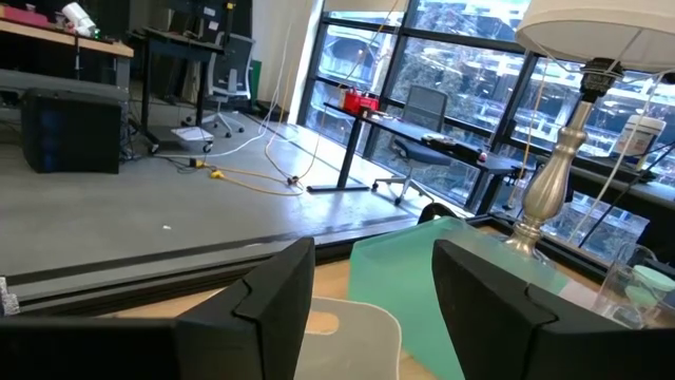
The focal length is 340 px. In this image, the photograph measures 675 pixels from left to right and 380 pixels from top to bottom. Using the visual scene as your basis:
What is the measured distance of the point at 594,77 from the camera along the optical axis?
0.468 m

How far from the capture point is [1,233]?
152.2cm

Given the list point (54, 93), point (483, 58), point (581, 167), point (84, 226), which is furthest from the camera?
point (483, 58)

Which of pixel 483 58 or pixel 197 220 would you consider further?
pixel 483 58

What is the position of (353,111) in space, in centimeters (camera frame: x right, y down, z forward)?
(10.0, -61.9, 258.2)

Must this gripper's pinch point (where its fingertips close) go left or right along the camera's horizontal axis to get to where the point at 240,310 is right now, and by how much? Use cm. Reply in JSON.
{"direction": "left", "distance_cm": 2.8}

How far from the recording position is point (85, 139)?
212.1 cm

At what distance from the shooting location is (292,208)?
8.313 feet

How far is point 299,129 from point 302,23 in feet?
4.515

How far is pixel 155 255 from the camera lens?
1650 millimetres

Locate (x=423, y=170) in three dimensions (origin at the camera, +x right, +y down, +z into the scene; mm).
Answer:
(892, -246, 3681)

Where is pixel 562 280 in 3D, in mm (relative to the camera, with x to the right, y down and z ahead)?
(292, 114, 445)

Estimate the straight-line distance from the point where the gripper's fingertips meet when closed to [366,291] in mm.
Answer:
267

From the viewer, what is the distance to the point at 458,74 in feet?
11.400

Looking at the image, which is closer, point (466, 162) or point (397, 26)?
point (466, 162)

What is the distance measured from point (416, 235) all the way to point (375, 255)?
0.090 meters

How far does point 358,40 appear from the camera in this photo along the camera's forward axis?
4200 mm

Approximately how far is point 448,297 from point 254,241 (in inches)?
78.46

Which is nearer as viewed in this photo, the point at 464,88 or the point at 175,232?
the point at 175,232

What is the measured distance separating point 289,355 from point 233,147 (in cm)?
353.3

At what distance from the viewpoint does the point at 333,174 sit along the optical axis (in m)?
3.475

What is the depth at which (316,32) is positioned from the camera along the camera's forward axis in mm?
4591

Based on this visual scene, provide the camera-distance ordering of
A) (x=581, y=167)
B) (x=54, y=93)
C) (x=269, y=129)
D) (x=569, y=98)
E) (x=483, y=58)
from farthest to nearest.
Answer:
(x=269, y=129), (x=483, y=58), (x=569, y=98), (x=54, y=93), (x=581, y=167)

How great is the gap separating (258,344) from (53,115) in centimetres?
259.2

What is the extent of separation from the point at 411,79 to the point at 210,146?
225.3cm

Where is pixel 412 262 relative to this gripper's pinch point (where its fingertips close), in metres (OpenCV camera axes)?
(0.094, 0.080, 0.381)

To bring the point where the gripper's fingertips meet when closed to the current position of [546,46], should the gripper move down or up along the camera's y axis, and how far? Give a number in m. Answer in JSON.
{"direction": "up", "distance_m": 0.241}
